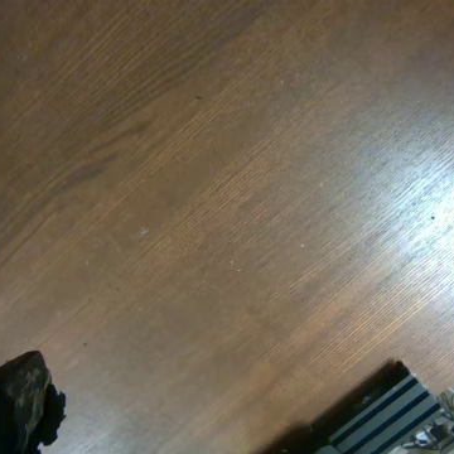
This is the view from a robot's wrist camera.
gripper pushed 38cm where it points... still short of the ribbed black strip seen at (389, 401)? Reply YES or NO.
NO.
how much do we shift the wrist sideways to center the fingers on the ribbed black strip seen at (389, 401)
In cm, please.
Right: 13.5cm.
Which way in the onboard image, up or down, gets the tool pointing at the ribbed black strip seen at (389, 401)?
Down.
